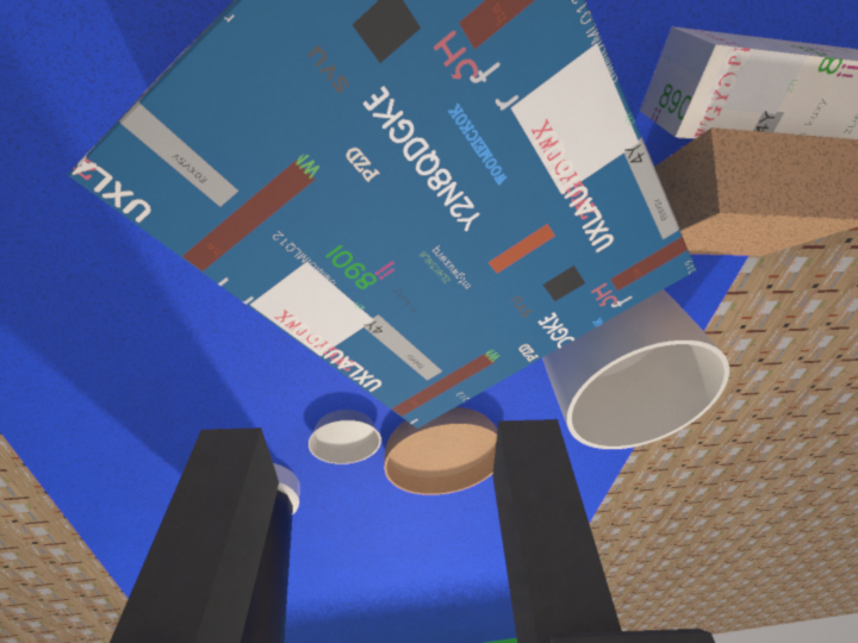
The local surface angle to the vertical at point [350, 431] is 90°.
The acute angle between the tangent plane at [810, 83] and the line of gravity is 90°.
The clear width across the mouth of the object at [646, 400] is 0.11 meters.
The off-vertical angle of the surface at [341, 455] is 20°.
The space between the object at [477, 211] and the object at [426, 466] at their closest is 0.10 meters.
